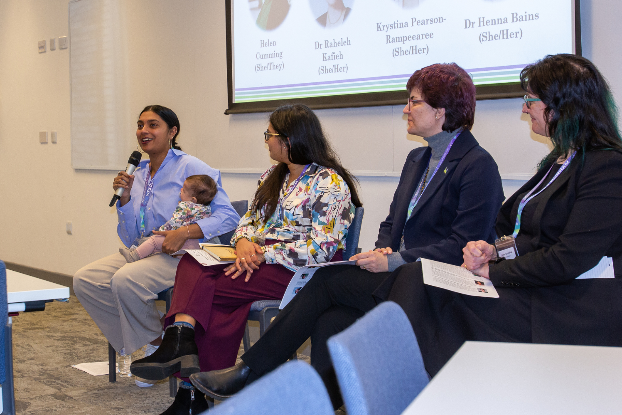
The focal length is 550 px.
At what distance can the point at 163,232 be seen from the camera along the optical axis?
2754 mm

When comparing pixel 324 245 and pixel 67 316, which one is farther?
pixel 67 316

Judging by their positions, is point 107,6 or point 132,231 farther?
point 107,6

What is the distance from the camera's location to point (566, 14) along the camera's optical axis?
2434mm

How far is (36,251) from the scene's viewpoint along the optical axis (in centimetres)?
541

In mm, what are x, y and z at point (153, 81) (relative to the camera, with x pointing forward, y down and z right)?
(4242, -975, -1225)

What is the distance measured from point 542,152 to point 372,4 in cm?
123

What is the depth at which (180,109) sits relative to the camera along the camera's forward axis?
4046 millimetres

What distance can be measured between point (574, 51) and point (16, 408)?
2.91 meters

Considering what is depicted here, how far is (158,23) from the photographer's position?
13.7 feet

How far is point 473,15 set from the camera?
2682mm

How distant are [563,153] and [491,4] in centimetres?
115

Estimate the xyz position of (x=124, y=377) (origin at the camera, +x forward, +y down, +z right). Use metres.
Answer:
(2.83, 0.88, -0.97)

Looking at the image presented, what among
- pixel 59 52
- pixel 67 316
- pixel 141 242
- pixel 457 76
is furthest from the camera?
pixel 59 52

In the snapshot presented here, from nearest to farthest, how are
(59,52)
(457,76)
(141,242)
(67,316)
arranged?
(457,76) → (141,242) → (67,316) → (59,52)

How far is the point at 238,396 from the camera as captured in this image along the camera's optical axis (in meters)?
0.60

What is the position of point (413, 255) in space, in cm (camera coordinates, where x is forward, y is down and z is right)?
(210, 18, 39)

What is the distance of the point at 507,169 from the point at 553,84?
36.9 inches

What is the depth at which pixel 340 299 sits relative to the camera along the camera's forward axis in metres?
1.99

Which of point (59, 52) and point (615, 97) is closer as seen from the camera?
point (615, 97)

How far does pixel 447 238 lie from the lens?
2.14 meters

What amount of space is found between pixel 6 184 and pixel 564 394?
6.13 metres

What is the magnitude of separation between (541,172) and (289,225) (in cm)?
106
